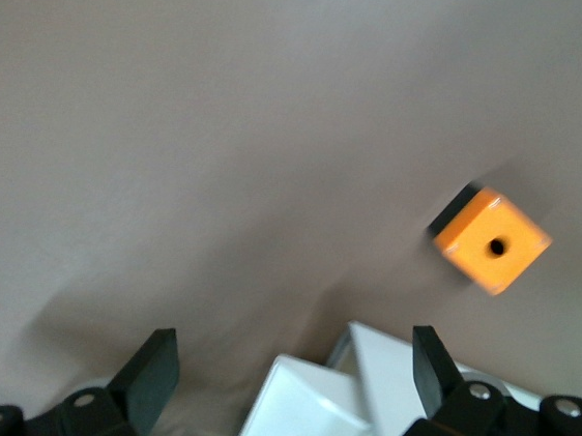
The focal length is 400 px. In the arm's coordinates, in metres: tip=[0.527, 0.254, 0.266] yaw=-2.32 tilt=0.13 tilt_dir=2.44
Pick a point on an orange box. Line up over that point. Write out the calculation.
Orange box: at (481, 231)
Where the gripper would land: (306, 183)
Gap right in the picture: about 0.169 m
Gap up in the picture: about -0.037 m
Picture right, in the arm's axes = (cos(yaw), sin(yaw)) = (cos(-2.32), sin(-2.32)) = (-0.681, -0.732)
Picture up, in the arm's axes = (-sin(yaw), cos(yaw)) = (0.732, -0.681)
Move = gap right * picture right + gap up * picture up = 0.169 * (-0.681, -0.732) + (-0.037) * (0.732, -0.681) = (-0.142, -0.099) m
Goal = tip + move = (0.527, 0.254) + (-0.142, -0.099) = (0.385, 0.155) m
Distance to move = sqrt((-0.142)^2 + (-0.099)^2) = 0.173 m
Lined up before the move (within 0.02 m)? 0.173 >= 0.02, so no
